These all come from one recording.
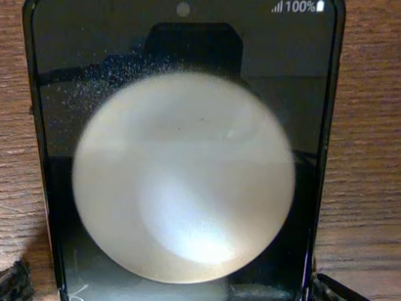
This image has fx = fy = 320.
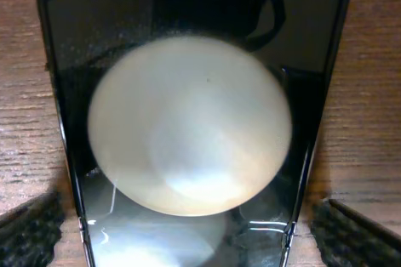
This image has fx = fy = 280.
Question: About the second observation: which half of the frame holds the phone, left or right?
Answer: right

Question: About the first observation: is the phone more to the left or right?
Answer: left

